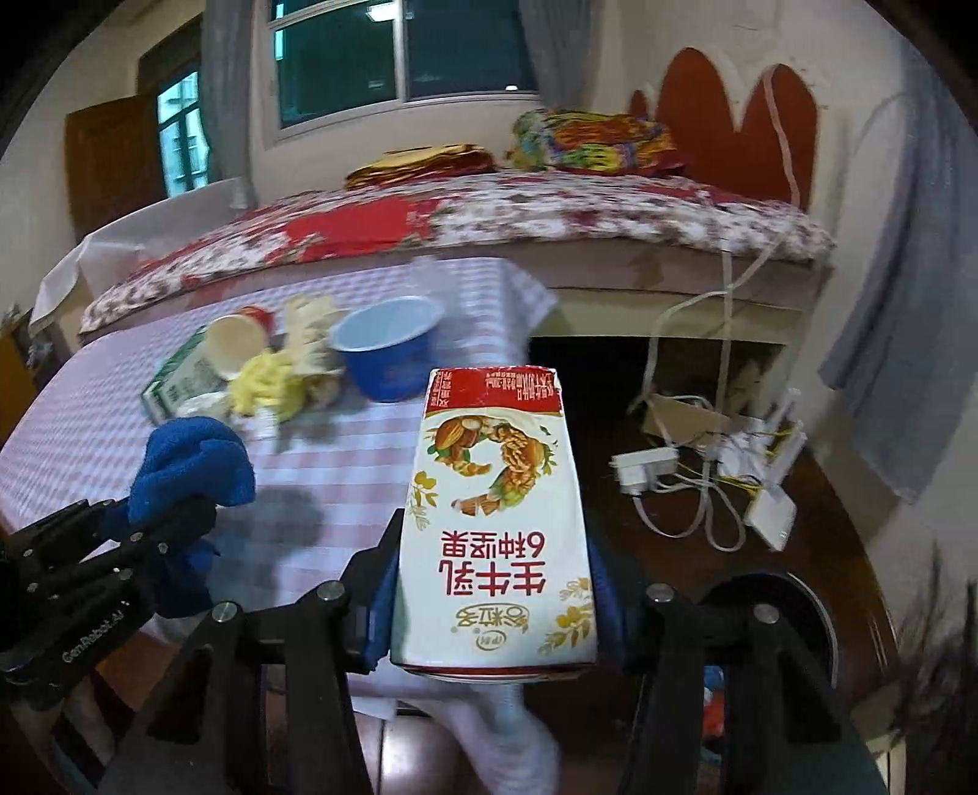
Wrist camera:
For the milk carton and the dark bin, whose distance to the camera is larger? The dark bin
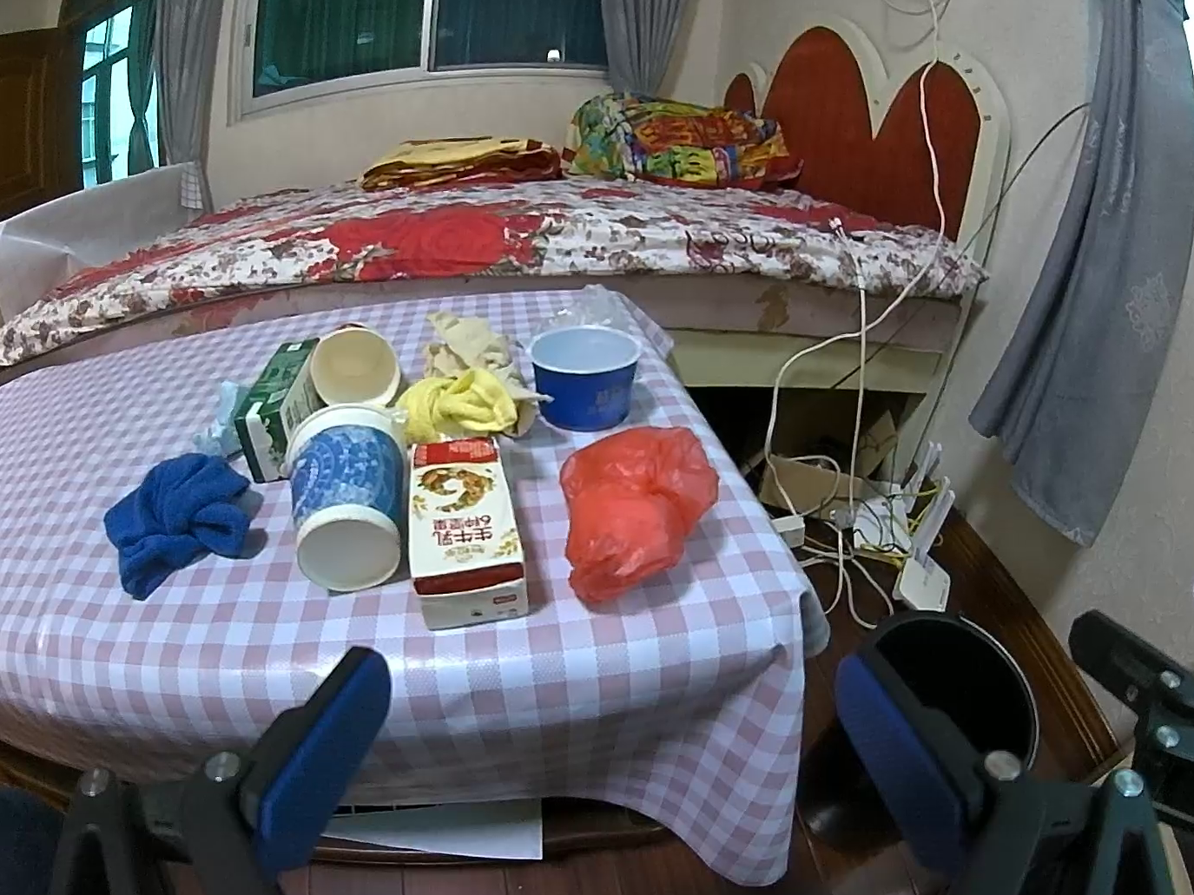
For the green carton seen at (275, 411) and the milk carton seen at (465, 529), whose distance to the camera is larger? The green carton
